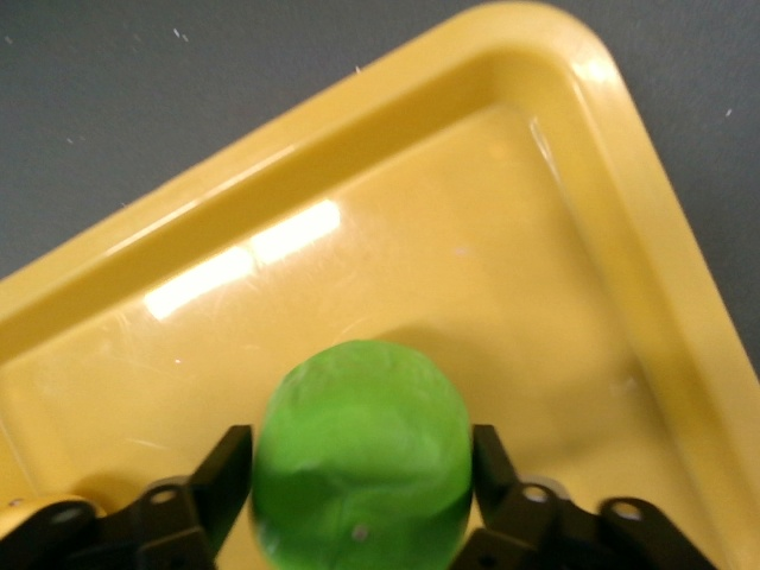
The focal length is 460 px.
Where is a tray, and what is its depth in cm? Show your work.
Position in the image: (468, 204)
Edge pixels: (77, 236), (717, 293)
Apparent size = sqrt((717 - 77)^2 + (293 - 236)^2) = 643 px
Actual size: about 22.8 cm
Distance from the camera = focal length * actual size / apparent size = 460 * 22.8 / 643 = 16.3 cm
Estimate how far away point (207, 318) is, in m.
0.200
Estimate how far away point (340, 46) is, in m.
0.180
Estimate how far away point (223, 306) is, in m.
0.198
